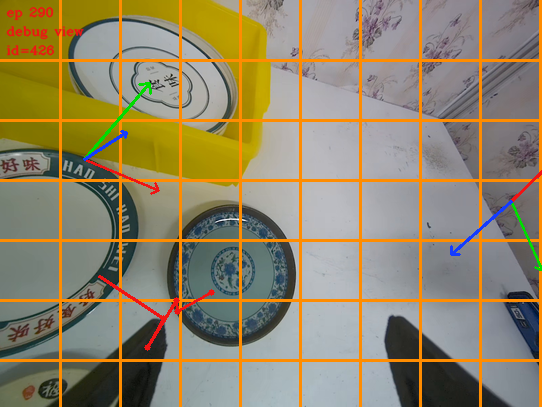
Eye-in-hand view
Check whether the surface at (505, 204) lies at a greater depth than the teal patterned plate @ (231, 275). Yes
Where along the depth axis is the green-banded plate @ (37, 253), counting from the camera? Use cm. That's 22.6 cm.
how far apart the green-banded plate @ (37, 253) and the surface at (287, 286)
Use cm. It's about 25.8 cm.
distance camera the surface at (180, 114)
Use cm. Maybe 29.6 cm.
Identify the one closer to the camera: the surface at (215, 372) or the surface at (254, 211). The surface at (215, 372) is nearer.
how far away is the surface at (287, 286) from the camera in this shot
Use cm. 28.9 cm or so.
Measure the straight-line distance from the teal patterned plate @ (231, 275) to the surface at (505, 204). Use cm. I get 78.3 cm.
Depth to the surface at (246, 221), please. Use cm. 31.0 cm, roughly.
